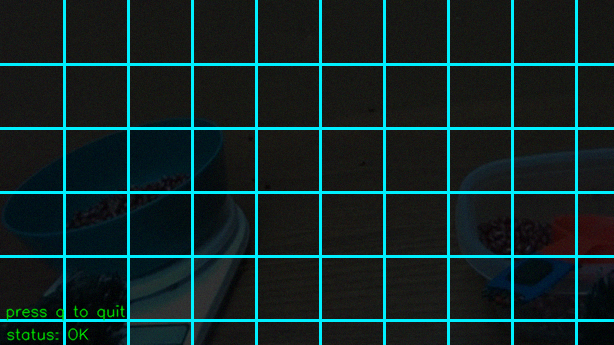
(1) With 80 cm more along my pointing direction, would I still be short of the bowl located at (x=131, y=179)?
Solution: No
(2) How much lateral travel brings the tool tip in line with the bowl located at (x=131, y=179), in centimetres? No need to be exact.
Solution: Left 22 cm
